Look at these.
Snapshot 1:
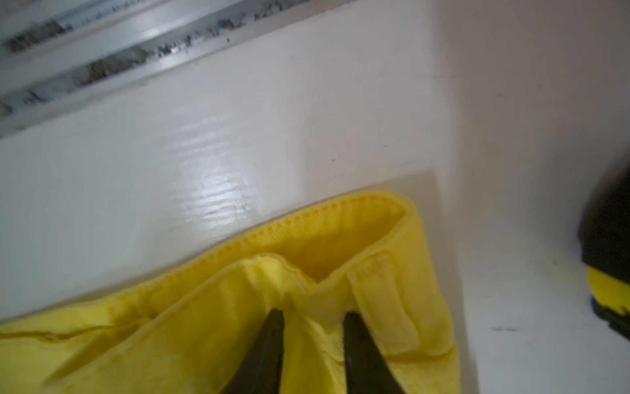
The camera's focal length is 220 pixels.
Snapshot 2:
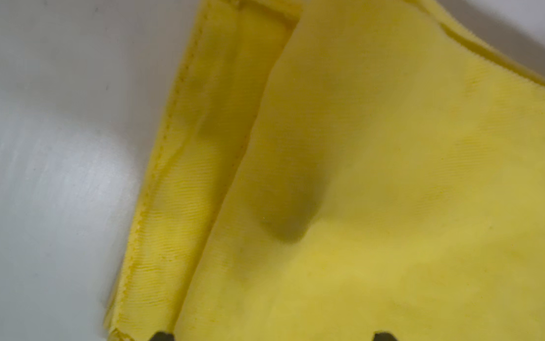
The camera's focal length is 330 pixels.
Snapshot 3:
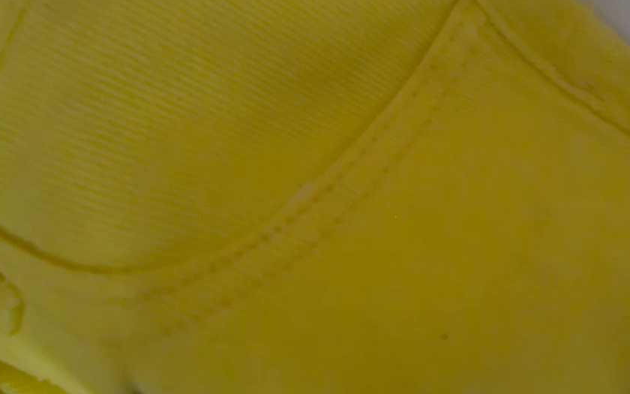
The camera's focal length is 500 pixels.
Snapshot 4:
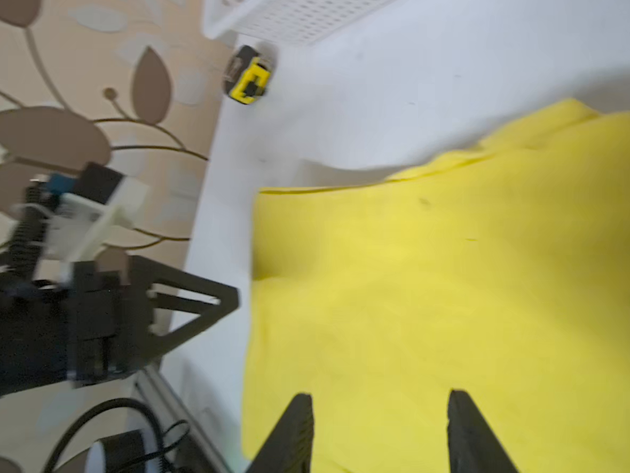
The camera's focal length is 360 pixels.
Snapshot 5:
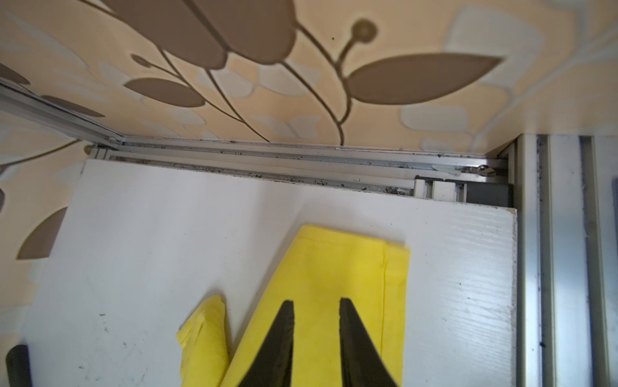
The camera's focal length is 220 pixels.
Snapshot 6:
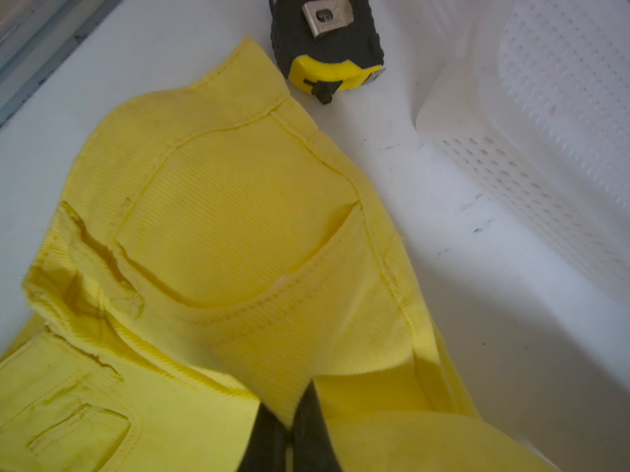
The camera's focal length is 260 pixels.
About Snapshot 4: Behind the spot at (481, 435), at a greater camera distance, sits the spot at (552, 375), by 97 mm.
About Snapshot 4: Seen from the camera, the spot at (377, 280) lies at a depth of 271 mm.
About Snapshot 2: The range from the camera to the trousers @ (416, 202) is 140 mm.
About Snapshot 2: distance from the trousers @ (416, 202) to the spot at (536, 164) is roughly 60 mm
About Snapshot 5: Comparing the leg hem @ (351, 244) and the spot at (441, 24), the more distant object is the leg hem @ (351, 244).
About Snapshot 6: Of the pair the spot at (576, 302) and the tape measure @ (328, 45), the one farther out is the spot at (576, 302).
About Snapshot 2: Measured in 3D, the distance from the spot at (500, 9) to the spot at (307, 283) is 147 mm.
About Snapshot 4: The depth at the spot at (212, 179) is 585 mm.
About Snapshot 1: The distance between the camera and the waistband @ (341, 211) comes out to 91 mm.
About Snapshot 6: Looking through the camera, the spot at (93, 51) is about 161 mm away.
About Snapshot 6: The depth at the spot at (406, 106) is 225 mm.
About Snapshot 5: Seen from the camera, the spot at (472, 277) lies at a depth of 199 mm.
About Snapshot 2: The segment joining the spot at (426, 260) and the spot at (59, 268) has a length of 168 mm.
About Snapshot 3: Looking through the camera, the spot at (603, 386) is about 95 mm away.
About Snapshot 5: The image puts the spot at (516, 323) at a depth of 184 mm.
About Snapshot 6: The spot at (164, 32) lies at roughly 172 mm from the camera.
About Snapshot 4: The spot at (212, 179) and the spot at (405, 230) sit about 408 mm from each other.
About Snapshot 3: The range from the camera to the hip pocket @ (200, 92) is 101 mm.
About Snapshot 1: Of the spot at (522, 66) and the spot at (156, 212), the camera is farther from the spot at (156, 212).
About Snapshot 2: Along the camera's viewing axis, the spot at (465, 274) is 166 mm out.
